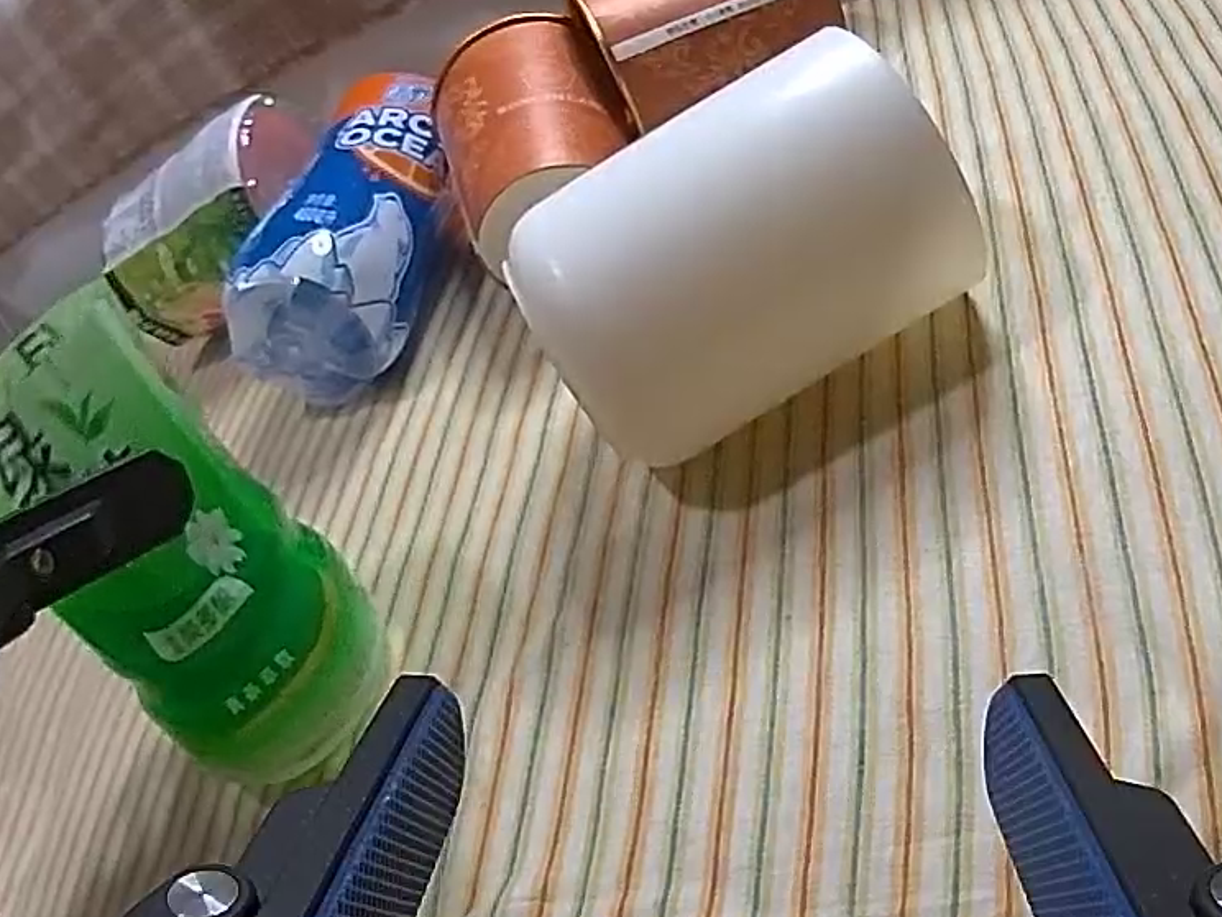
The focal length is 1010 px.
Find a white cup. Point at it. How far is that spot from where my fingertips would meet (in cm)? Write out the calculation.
Where the fingertips would meet: pixel (731, 708), depth ≈ 12.9 cm
White cup: pixel (794, 216), depth ≈ 20.3 cm
Forward = object depth − fingertip depth = 20.3 − 12.9 = 7.4 cm
Right of the fingertips ≈ 1.3 cm
Down from the fingertips ≈ -8.0 cm
Straight-line distance = √(forward² + right² + down²) = √(7.4² + 1.3² + (-8.0)²) = 11.0 cm
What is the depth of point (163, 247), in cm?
35.6
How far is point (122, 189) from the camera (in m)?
0.513
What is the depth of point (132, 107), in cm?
47.1
